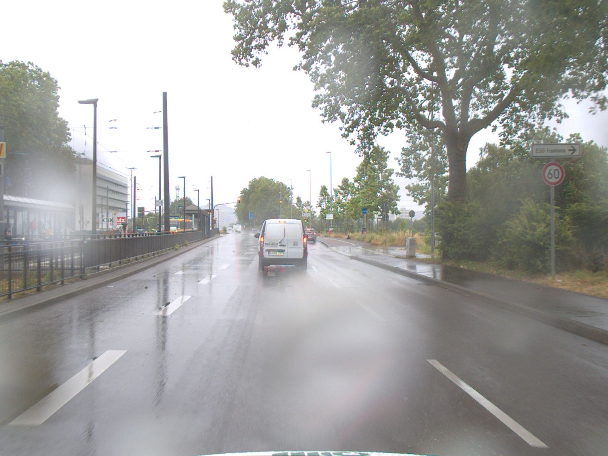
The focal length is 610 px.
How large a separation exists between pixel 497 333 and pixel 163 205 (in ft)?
75.9

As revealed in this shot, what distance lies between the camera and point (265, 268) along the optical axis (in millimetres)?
20958

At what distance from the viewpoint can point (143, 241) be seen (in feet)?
78.3

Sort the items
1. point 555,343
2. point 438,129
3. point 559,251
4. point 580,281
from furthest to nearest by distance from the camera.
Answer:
point 438,129
point 559,251
point 580,281
point 555,343

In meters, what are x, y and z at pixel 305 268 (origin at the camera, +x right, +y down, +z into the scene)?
(0.06, 1.35, 21.28)

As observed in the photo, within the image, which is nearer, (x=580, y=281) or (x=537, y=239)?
(x=580, y=281)

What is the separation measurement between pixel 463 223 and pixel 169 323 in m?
16.6

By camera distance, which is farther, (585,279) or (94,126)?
(94,126)

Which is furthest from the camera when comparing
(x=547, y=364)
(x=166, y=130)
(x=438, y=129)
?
(x=166, y=130)

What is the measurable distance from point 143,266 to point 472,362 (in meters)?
15.3

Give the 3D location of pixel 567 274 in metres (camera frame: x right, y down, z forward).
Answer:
(6.95, 1.16, 16.42)

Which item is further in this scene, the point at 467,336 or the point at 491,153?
the point at 491,153

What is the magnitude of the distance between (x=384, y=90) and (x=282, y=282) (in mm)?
13202

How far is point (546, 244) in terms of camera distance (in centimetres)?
1738

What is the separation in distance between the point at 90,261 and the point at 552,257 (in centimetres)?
1230

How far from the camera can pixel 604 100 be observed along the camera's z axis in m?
15.5

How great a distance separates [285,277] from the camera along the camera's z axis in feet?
68.6

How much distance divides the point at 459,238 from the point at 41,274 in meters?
16.1

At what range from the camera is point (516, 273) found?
1814 centimetres

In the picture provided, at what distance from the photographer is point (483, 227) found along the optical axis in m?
21.7

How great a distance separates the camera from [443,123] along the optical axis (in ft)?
86.2

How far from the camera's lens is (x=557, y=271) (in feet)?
54.7

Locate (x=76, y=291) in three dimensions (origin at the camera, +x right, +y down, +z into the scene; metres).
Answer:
(-4.82, 1.27, 12.88)
